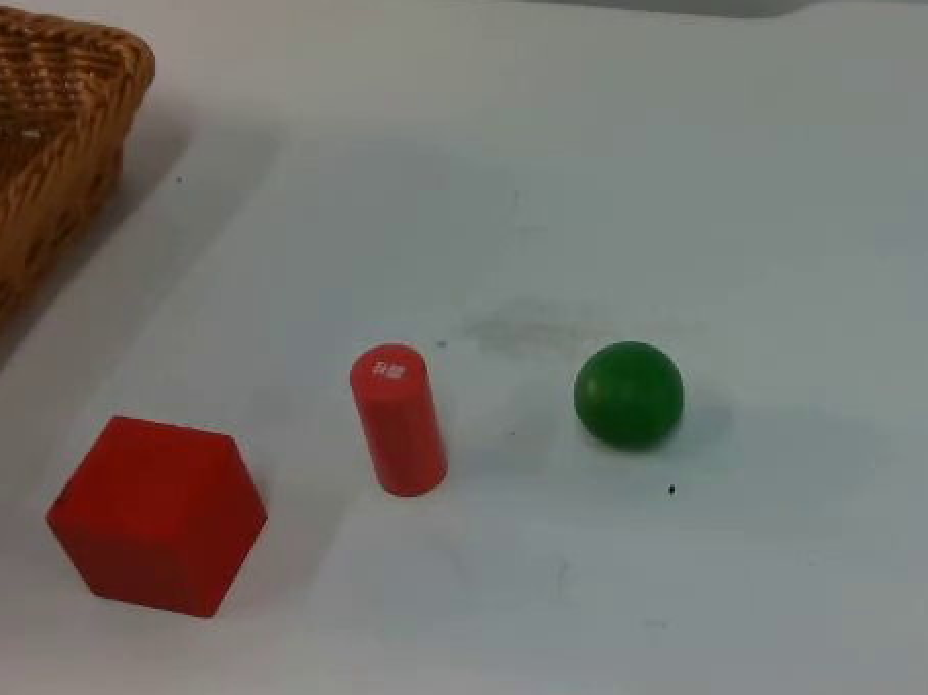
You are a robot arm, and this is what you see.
**Question:** Sorting detections by x ascending, would the green ball come before or after an object sitting exactly at the image centre?
**Answer:** After

**Question:** If the arm picks up the red block at (158, 516) and sets it down on the green ball, is its sideways motion in the image leftward?
**Answer:** No

**Question:** If someone blew on the red block at (158, 516) from the side facing away from the middle of the photo, which way would it drift in the image, left or right?
**Answer:** Right

